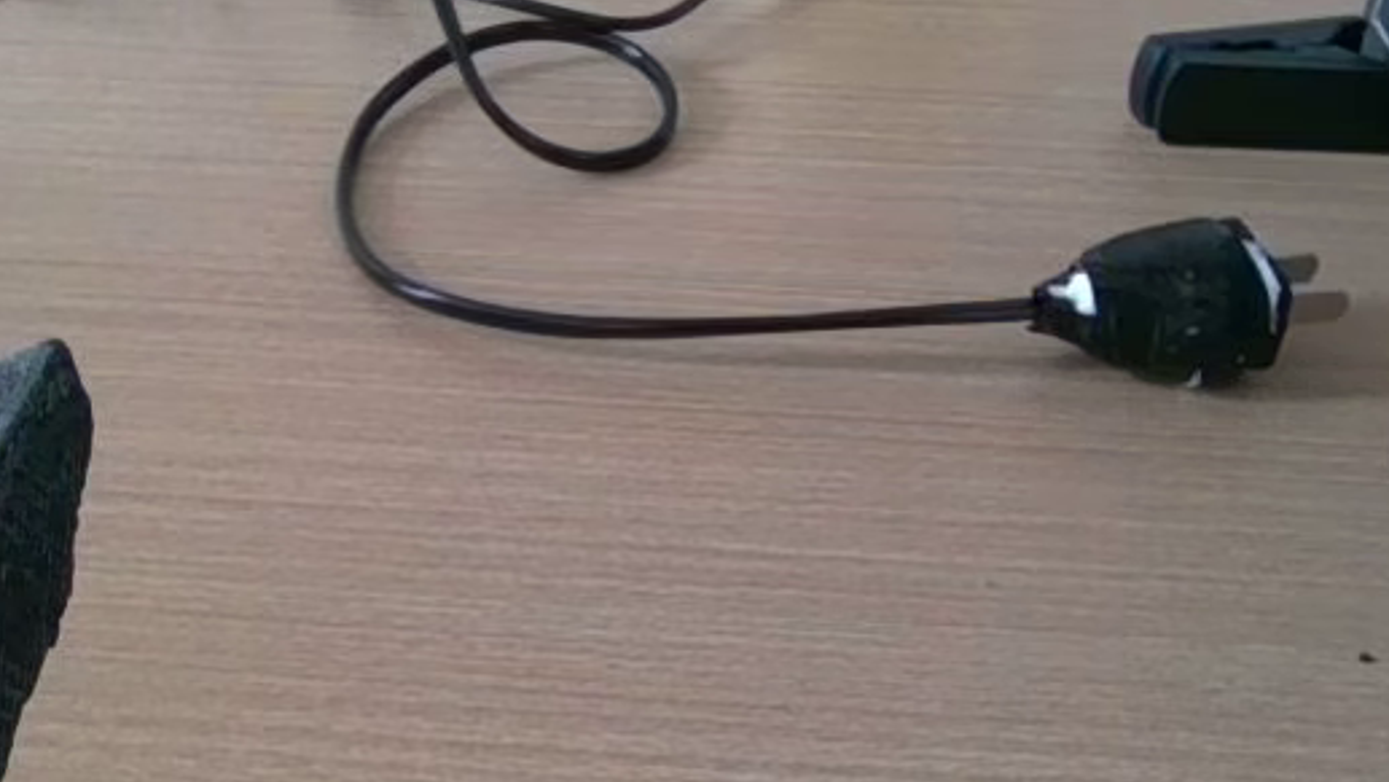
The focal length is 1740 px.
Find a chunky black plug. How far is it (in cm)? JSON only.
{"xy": [1175, 302], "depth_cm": 29.7}
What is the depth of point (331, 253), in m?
0.34
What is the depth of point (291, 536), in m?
0.28
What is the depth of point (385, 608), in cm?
26.5
